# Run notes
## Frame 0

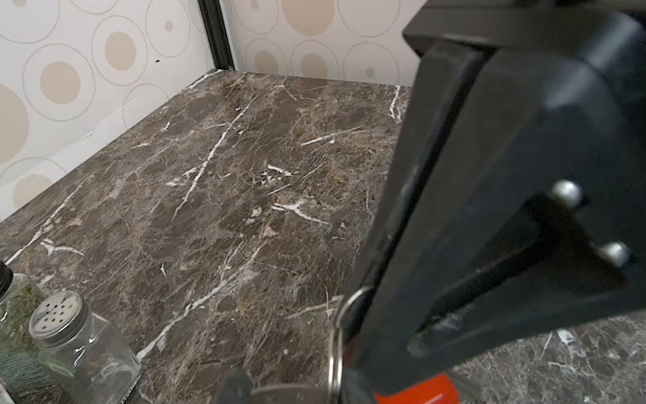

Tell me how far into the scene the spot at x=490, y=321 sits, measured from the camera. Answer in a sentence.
I'd say 10.3 cm.
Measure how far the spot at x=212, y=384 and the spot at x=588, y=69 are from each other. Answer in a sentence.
The distance is about 30.1 cm.
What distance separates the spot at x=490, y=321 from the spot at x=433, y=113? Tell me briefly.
5.1 cm or so.
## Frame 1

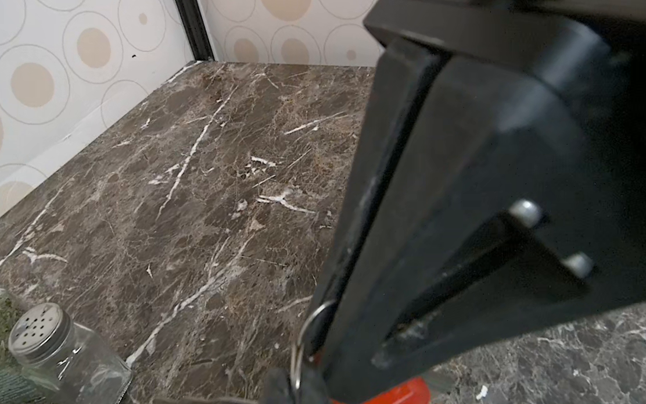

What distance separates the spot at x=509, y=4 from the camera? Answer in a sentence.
It's roughly 7.5 cm from the lens.
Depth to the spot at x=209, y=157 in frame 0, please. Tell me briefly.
Roughly 51.3 cm.
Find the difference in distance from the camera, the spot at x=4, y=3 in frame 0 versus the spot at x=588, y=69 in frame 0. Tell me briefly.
Around 37.8 cm, I think.
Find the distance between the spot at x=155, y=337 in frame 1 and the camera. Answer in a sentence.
The depth is 32.3 cm.
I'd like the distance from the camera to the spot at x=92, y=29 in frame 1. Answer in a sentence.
The depth is 56.9 cm.
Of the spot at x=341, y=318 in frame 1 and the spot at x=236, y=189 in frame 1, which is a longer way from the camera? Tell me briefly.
The spot at x=236, y=189 in frame 1.
